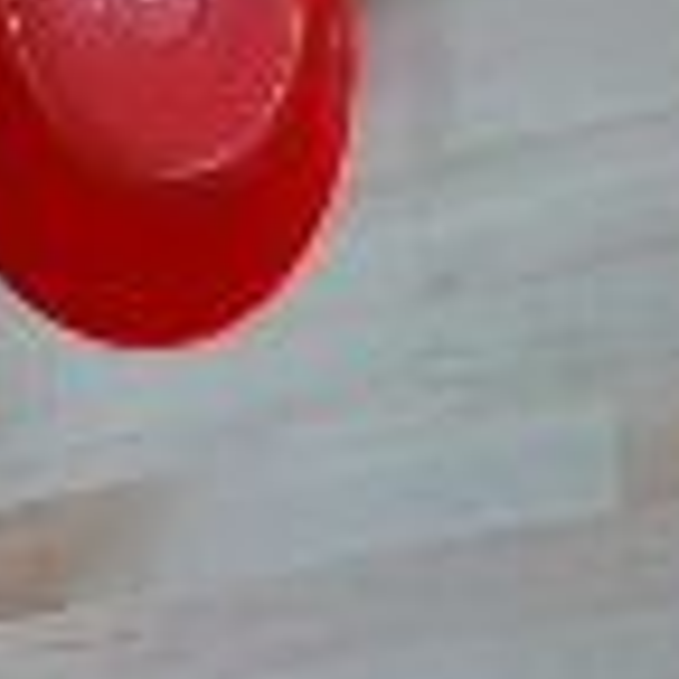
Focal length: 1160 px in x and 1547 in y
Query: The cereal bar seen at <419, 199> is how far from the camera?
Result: Not found
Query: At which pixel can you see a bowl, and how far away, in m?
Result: <136, 23>, 0.358 meters
